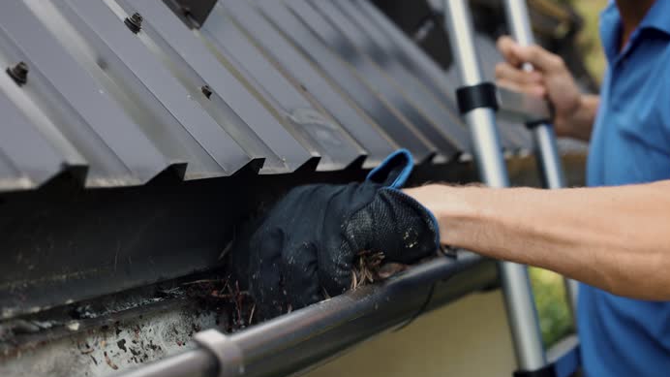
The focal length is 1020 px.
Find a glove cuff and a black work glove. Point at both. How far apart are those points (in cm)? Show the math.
Glove cuff: pixel (419, 209), depth ≈ 99.6 cm
Black work glove: pixel (332, 237), depth ≈ 97.9 cm
Gap in the image plane ≈ 8.9 cm
Depth gap = 99.6 - 97.9 = 1.7 cm
Straight-line distance = √(gap in the image plane² + depth gap²) = √(8.9² + 1.7²) = 9.1 cm
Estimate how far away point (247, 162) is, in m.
1.017
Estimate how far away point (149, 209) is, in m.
0.966
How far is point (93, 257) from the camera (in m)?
0.927
